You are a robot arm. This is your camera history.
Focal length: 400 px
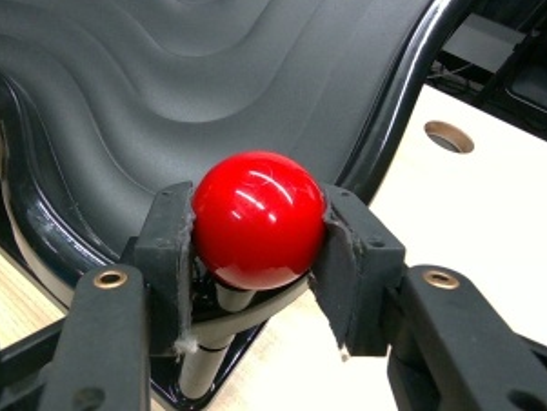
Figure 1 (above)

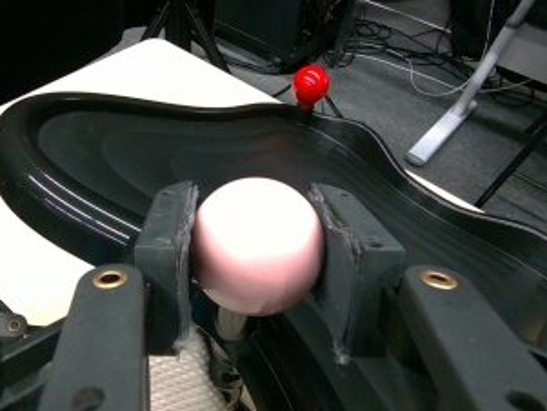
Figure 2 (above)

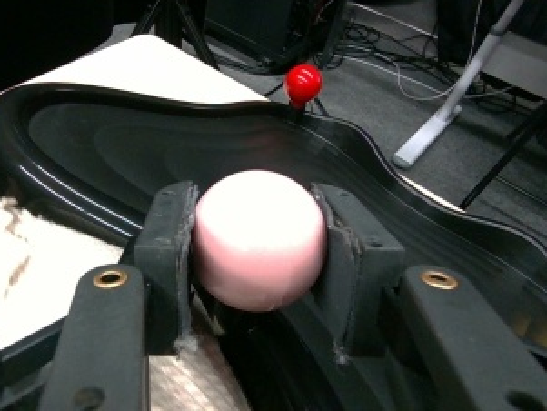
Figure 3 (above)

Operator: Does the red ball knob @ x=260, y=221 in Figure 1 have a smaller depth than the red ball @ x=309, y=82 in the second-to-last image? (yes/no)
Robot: yes
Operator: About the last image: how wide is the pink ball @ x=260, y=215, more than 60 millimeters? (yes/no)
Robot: no
